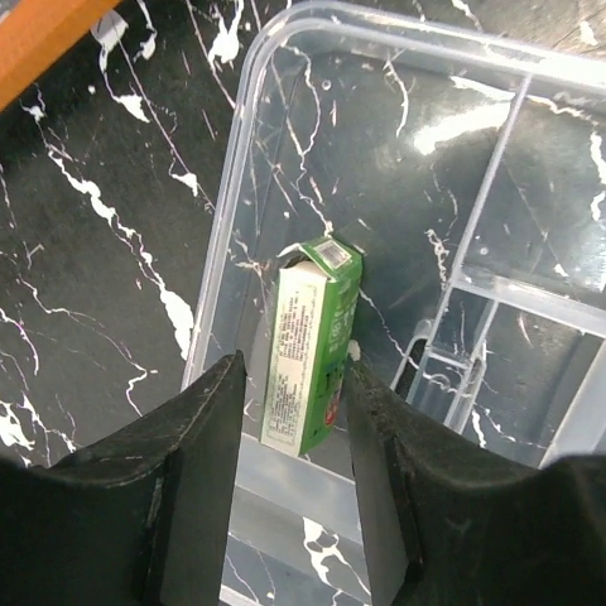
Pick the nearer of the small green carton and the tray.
The small green carton.

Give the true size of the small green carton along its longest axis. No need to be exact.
7 cm.

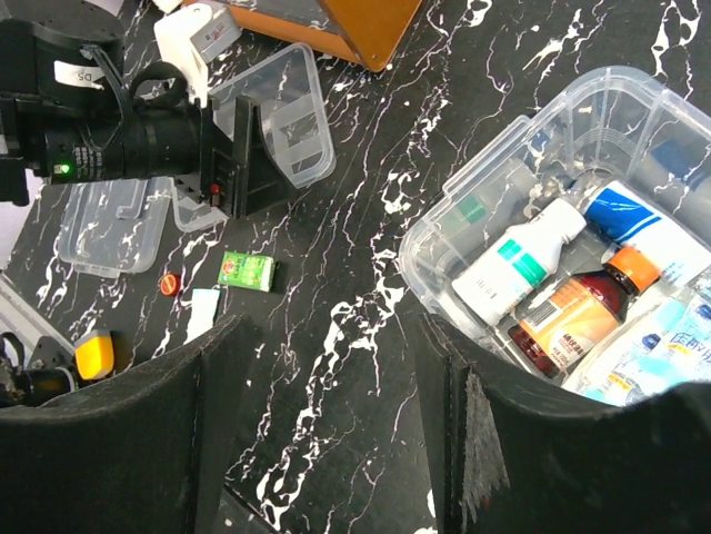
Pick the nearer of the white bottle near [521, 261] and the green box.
The white bottle.

